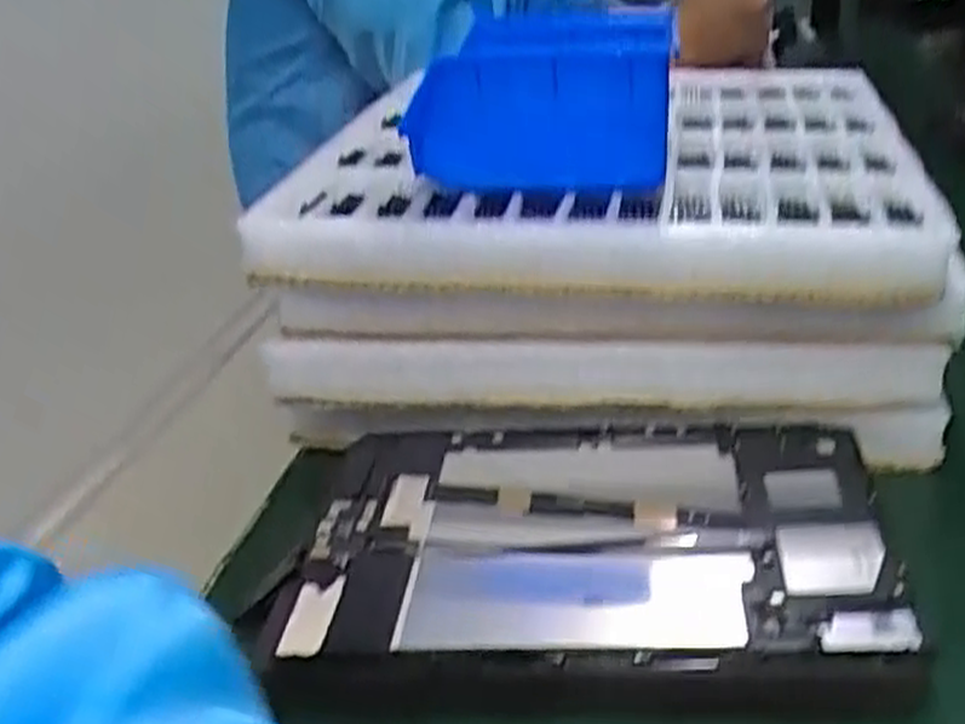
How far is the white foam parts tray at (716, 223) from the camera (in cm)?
54.1
